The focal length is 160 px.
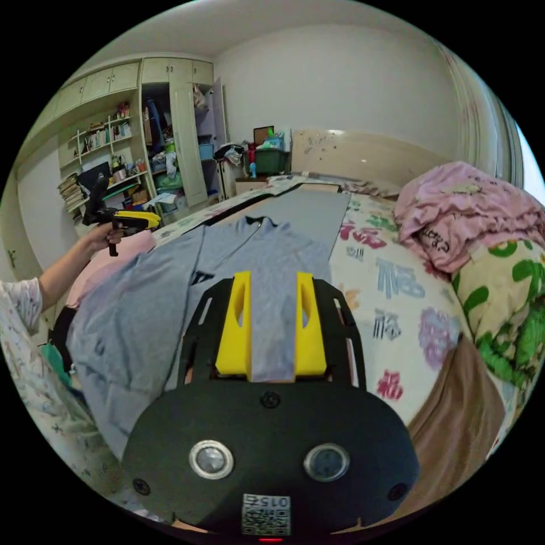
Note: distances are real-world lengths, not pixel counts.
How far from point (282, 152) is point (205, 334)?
2324 mm

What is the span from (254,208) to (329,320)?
2.796 feet

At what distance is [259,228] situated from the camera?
0.55 m

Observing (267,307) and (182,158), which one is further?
(182,158)

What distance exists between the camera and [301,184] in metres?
1.42

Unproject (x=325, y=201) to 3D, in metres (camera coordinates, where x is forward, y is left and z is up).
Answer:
(0.907, -0.323, 0.467)

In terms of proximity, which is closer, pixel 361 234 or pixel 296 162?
pixel 361 234

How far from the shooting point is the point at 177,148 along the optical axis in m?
1.70

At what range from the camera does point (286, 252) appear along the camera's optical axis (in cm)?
44.6

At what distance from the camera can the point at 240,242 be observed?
0.51m

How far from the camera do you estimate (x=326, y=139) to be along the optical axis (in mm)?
1485

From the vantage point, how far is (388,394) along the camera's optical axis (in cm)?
17.6

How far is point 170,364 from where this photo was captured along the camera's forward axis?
220 millimetres

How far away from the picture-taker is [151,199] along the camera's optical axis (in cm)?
179.9

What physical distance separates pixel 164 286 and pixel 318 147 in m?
2.22

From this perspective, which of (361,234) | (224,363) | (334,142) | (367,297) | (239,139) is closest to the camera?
(224,363)

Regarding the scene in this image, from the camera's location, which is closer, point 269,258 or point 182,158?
point 269,258

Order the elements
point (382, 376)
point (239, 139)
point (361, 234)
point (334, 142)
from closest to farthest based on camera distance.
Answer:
1. point (382, 376)
2. point (361, 234)
3. point (334, 142)
4. point (239, 139)

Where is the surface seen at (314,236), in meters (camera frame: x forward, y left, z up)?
(0.545, -0.145, 0.143)

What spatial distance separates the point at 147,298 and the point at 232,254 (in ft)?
0.86

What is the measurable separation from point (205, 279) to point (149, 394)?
280 millimetres

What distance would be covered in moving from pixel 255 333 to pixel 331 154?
7.124 feet

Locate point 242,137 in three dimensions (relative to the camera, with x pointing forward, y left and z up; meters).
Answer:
(1.999, 0.499, 2.262)
